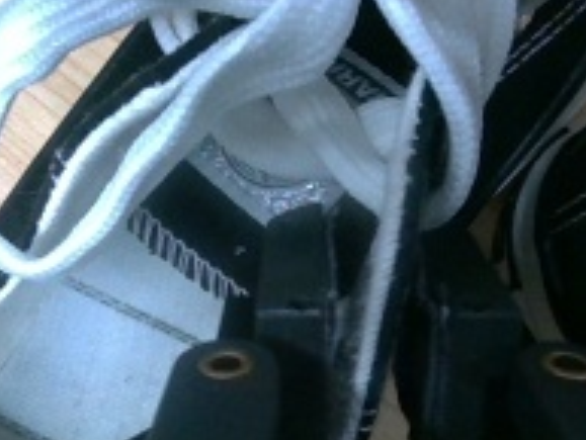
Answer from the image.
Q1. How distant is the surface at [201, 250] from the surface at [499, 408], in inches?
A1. around 2.0 in

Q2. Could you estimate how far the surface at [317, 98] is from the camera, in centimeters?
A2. around 9.2 cm

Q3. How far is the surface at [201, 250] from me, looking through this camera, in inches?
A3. around 4.1 in

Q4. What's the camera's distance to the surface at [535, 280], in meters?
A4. around 0.095 m

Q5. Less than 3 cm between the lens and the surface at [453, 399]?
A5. no

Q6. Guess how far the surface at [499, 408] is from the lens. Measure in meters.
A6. around 0.077 m

